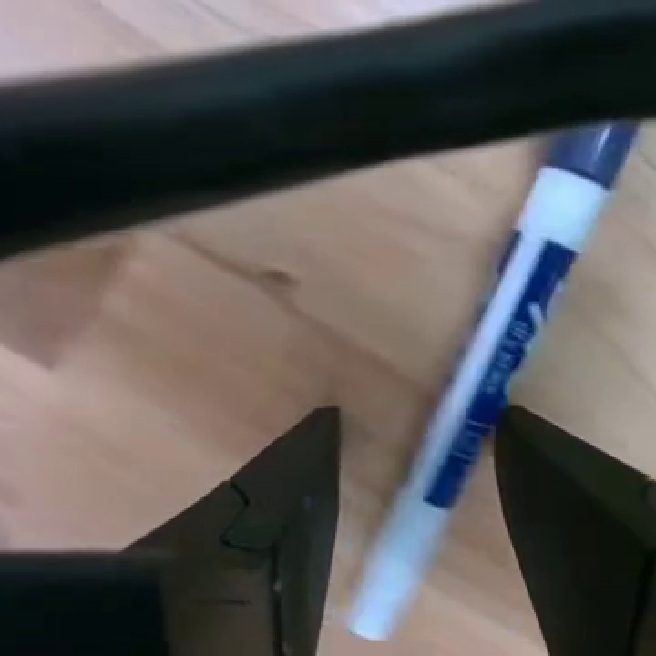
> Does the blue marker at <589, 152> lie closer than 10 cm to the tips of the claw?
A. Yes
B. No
A
